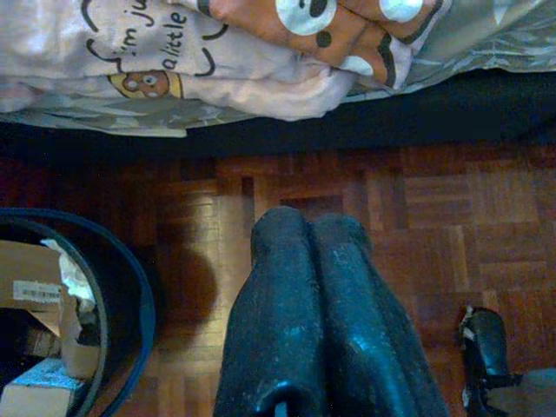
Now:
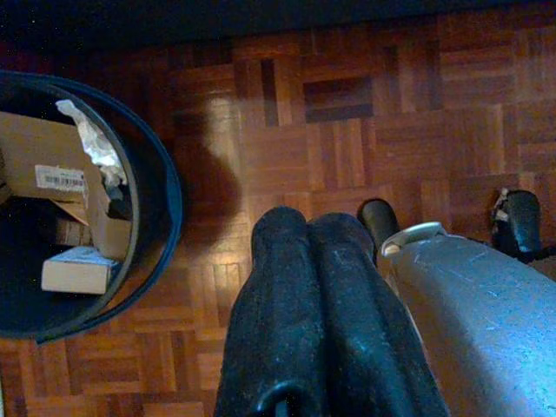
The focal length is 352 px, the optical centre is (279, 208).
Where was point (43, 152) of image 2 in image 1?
[24, 270]
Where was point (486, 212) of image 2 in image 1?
[454, 329]
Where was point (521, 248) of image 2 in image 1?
[489, 371]
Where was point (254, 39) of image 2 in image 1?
[237, 159]
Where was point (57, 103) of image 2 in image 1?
[43, 242]
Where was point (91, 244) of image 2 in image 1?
[59, 356]
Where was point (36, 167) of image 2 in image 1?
[15, 282]
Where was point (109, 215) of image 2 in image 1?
[78, 341]
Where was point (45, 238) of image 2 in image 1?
[15, 349]
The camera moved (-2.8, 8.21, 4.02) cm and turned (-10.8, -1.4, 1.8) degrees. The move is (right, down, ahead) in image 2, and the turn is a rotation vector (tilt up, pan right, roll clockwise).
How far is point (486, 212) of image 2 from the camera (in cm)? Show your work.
In image 1: (454, 329)
Lens distortion: small
With the camera's turn undone = (454, 329) rotated by (10.8, 1.4, -1.8) degrees = (460, 254)
Disparity in y = 254 - 212 = 42 px
Pixels from centre = 254 - 208 = 46 px
Depth = (focal length * move down - pixels from centre * move ahead) / disparity = (352 * 8.21 - 46 * 4.02) / 42 = (2889.92 - 184.92) / 42 = 2705 / 42 = 64.4 cm
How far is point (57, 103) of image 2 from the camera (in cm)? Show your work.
In image 1: (43, 242)
Lens distortion: small
With the camera's turn undone = (43, 242) rotated by (10.8, 1.4, -1.8) degrees = (56, 183)
Disparity in y = 183 - 103 = 80 px
Pixels from centre = 183 - 208 = -25 px
Depth = (focal length * move down - pixels from centre * move ahead) / disparity = (352 * 8.21 - (-25) * 4.02) / 80 = (2889.92 - (-100.5)) / 80 = 2990.42 / 80 = 37.4 cm
